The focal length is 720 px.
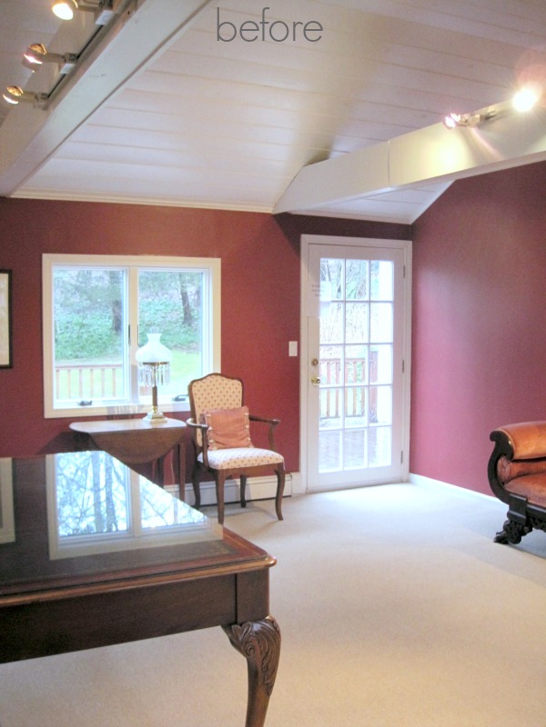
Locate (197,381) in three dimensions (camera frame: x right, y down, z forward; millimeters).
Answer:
(-524, 122, 4941)

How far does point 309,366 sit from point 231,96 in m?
2.25

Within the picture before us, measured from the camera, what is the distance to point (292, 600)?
132 inches

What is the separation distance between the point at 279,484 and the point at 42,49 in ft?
10.4

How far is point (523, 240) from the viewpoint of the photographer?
4.73 meters

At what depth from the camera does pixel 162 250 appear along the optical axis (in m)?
4.93

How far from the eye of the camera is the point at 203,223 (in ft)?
16.6

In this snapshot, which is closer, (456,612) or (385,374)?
(456,612)

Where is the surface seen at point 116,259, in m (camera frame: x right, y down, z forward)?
(-1.05, -0.70, 4.78)

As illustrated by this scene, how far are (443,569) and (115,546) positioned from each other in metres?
2.59

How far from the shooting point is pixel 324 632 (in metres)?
3.02

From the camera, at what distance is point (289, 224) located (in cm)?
533

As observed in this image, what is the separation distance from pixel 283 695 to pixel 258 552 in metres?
1.20

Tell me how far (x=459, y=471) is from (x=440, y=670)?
9.05ft

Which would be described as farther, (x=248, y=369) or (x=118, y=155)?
(x=248, y=369)

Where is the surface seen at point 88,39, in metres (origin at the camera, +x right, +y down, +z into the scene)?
(-0.55, -0.96, 2.13)

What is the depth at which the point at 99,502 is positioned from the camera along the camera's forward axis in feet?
6.61

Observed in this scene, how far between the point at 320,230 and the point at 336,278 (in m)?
0.39

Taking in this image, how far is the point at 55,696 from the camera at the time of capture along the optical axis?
2.53 m

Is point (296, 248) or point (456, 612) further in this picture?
point (296, 248)

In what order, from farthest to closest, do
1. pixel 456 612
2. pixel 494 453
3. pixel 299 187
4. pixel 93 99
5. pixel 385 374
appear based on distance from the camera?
pixel 385 374
pixel 299 187
pixel 494 453
pixel 456 612
pixel 93 99

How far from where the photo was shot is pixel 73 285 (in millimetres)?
4793

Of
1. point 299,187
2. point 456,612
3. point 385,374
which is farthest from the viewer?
point 385,374
